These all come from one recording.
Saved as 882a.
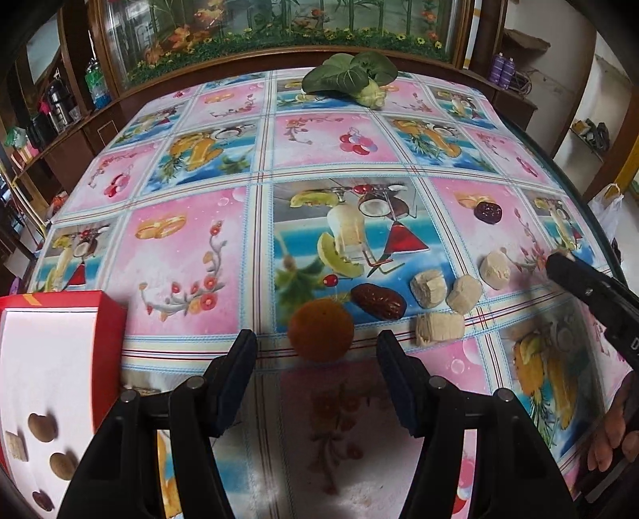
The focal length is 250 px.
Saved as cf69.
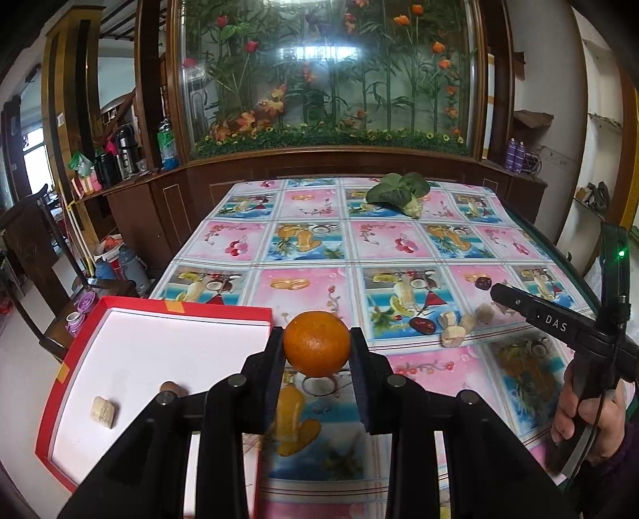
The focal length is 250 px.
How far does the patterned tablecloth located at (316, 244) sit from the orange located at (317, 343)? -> Approximately 32.2 cm.
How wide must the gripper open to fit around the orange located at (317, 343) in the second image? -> The orange located at (317, 343) in the second image: about 3.0 cm.
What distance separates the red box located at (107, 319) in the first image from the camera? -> 11.1 cm or so.
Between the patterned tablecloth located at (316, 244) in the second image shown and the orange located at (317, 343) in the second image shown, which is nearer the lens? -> I'd say the orange.
